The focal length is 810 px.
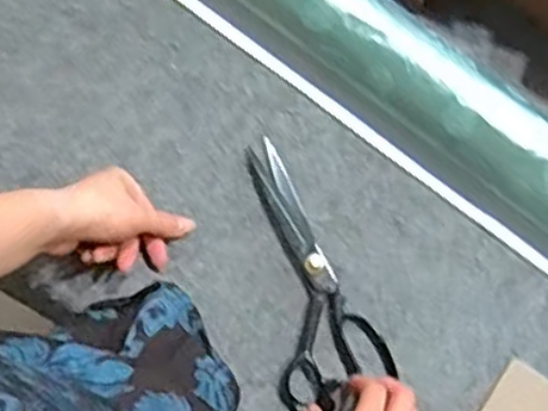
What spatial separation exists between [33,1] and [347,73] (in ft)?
0.947

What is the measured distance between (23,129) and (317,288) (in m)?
0.293

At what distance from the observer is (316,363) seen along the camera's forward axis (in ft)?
2.265

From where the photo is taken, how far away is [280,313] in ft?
2.297

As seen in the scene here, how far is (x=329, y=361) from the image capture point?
0.690m

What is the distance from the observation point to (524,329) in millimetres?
707

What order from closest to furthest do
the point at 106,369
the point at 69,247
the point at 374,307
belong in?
the point at 106,369 → the point at 69,247 → the point at 374,307

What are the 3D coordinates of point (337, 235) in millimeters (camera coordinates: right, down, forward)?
(56, 26, 712)

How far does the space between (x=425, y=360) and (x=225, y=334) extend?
0.174 metres

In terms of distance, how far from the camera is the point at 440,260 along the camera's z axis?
710 mm

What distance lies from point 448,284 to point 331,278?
0.104 m

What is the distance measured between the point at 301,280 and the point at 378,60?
0.199 meters

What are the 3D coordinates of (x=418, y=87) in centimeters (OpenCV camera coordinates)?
(12.0, -9.8, 66.8)

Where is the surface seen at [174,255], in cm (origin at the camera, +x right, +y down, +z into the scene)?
(-8.6, 4.3, 70.1)

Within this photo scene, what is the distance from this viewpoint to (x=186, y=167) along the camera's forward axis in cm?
71.7

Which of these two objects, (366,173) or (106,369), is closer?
(106,369)

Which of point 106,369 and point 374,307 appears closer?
point 106,369

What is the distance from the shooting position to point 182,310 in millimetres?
537

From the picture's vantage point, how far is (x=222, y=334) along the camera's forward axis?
696 mm

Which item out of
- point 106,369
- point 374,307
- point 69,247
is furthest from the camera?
point 374,307

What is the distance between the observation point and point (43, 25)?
72.4cm

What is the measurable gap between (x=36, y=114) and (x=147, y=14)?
0.435ft

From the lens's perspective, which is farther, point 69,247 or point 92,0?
point 92,0
